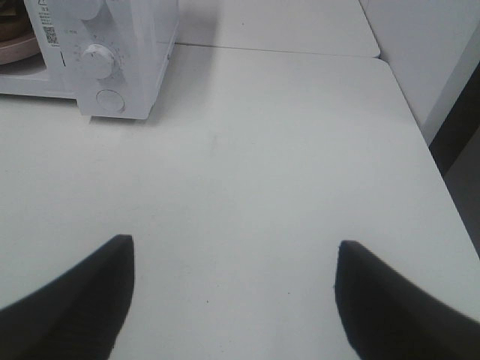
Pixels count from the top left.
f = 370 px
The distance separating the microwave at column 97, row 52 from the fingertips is 39.1 cm.
